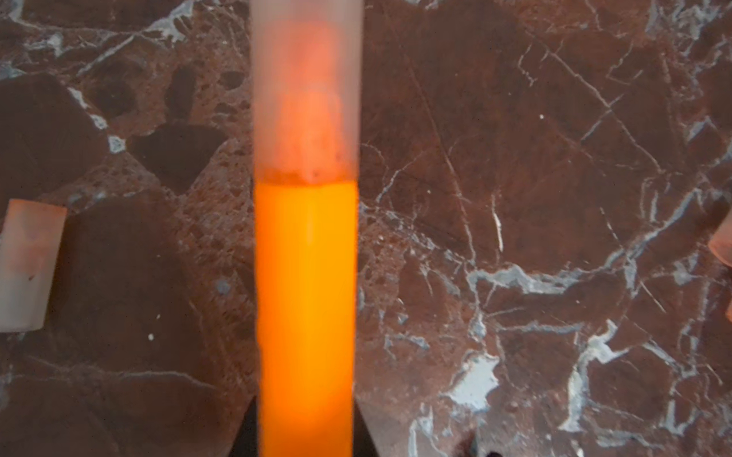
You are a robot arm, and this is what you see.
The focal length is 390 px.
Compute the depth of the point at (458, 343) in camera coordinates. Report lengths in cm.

It's 14.9cm away.

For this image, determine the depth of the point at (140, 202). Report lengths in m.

Depth: 0.121m.

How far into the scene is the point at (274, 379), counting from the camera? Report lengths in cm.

6.2cm.

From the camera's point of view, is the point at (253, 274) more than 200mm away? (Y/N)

N

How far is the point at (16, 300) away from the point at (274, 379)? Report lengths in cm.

Just about 9.4cm.

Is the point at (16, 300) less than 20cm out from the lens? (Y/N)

Y

